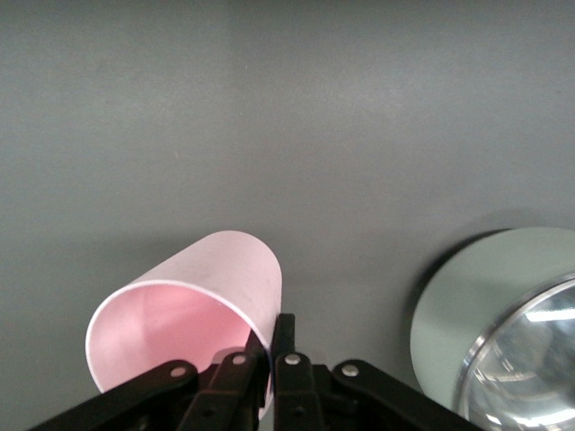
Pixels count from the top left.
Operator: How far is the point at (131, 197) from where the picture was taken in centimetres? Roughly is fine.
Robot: 39 centimeters
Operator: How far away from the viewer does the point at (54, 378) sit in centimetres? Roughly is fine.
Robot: 43 centimeters
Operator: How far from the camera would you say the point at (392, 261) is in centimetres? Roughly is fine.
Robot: 39 centimeters
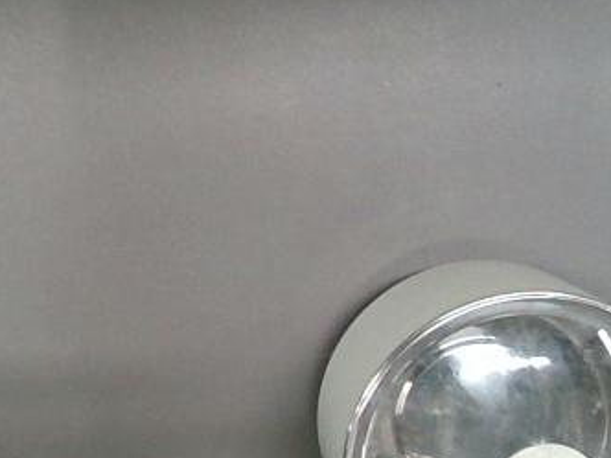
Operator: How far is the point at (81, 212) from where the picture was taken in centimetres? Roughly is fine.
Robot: 56 centimeters
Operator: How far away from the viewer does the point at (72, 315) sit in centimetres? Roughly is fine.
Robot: 57 centimeters
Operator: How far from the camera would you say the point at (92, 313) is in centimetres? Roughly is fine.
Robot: 57 centimeters
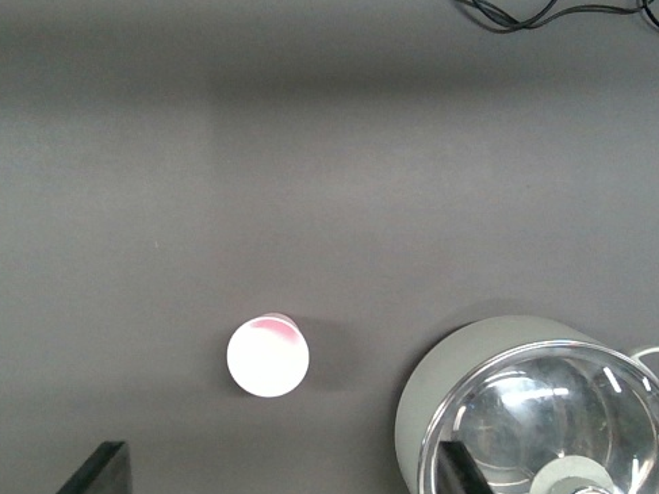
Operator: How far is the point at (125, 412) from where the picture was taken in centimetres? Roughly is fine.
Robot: 56 centimeters
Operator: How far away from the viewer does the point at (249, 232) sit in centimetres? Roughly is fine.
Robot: 57 centimeters
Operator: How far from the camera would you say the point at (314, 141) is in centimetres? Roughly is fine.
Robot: 57 centimeters
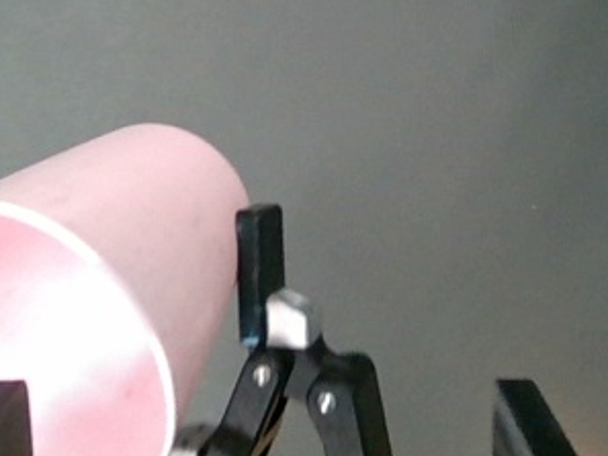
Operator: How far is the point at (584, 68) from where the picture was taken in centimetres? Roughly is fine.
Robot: 57 centimeters
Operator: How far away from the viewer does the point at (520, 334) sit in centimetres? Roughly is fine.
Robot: 71 centimeters
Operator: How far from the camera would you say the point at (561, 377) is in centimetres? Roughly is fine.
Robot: 73 centimeters
